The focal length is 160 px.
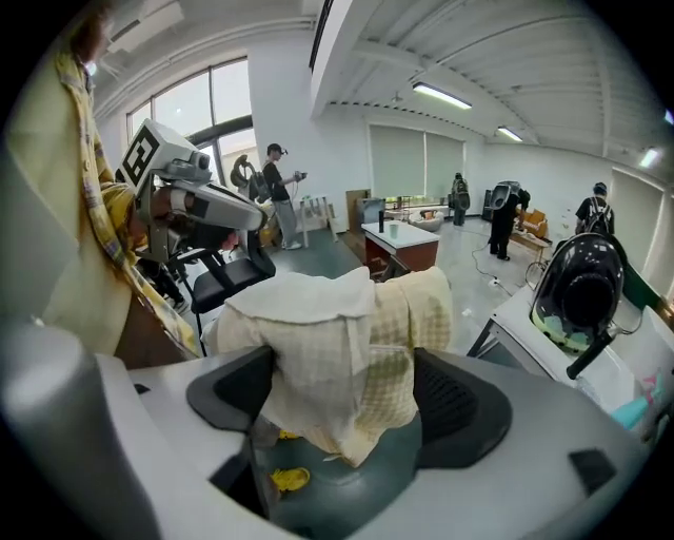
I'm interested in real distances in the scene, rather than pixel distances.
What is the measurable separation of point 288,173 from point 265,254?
2703 mm

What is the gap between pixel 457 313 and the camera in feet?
4.528

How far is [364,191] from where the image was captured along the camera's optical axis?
3.420m

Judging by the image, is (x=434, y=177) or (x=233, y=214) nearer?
(x=233, y=214)

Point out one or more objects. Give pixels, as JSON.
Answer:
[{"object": "garment", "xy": [326, 359]}]

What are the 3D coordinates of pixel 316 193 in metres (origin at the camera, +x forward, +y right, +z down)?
(3.213, -0.491, -1.686)

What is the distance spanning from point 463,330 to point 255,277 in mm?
1771

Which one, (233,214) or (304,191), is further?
(304,191)

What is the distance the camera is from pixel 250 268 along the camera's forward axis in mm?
990

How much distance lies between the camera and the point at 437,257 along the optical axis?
2.373 metres

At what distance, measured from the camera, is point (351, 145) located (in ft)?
9.472

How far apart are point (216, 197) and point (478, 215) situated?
719.7 centimetres

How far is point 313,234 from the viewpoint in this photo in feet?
10.162

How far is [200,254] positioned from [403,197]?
4468 millimetres

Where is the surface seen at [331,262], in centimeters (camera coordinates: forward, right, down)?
(205.3, -10.4, -12.4)

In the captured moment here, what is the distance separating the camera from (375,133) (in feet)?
9.406

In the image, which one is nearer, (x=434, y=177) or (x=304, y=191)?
(x=304, y=191)

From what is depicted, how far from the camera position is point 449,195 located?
12.765 ft
